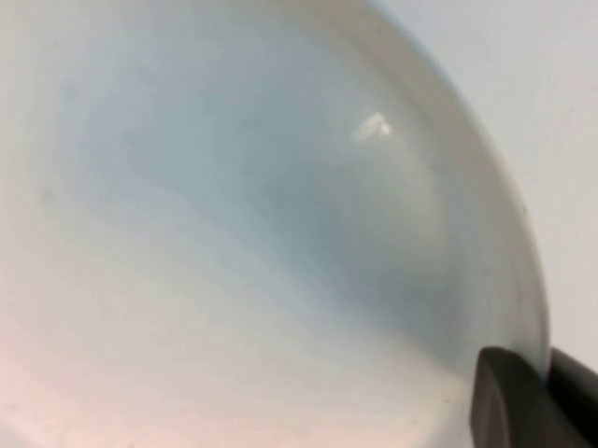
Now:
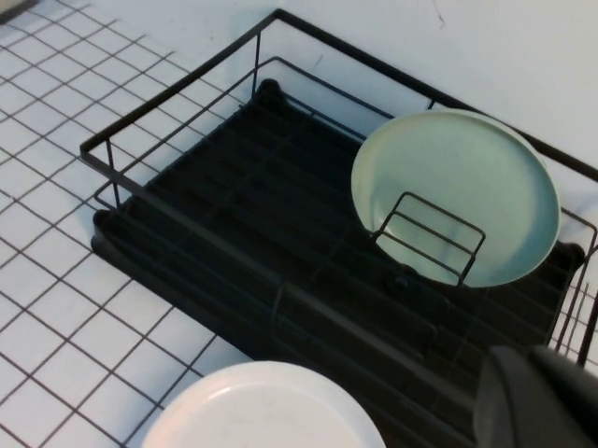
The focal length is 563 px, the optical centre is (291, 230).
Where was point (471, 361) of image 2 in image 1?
out of view
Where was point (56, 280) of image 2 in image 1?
out of view
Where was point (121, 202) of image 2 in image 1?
out of view
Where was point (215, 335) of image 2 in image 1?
out of view
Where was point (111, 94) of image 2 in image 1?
out of view
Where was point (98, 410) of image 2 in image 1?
out of view
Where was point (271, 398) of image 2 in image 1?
out of view
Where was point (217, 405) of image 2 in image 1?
out of view
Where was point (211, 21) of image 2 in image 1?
out of view
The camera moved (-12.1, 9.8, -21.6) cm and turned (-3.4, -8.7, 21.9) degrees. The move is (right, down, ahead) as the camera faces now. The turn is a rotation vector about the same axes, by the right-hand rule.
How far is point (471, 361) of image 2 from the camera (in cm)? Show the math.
Match in image 1: out of view, so can't triangulate
Estimated depth ≈ 54.9 cm
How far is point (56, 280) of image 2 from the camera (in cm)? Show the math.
Match in image 1: out of view, so can't triangulate
Estimated depth ≈ 52.3 cm
